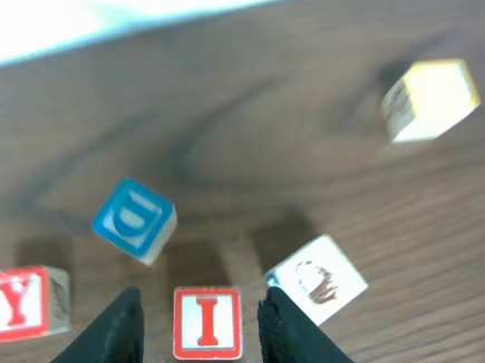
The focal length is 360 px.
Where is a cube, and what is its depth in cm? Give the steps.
Position in the image: (135, 219)
Edge pixels: (119, 246), (155, 192)
Size in the image = √((155 − 119)² + (246 − 192)²) = 65 px
True size ≈ 3.0 cm
Distance = focal length × true size / size in the image = 360 × 3.0 / 65 = 16.6 cm
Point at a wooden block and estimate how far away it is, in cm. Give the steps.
Position in the image: (319, 278)
Edge pixels: (294, 253), (337, 310)
Size in the image = √((337 − 294)² + (310 − 253)²) = 71 px
True size ≈ 3.1 cm
Distance = focal length × true size / size in the image = 360 × 3.1 / 71 = 15.7 cm
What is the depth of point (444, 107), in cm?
19.4
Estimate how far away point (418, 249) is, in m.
0.20
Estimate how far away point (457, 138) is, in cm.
22.2
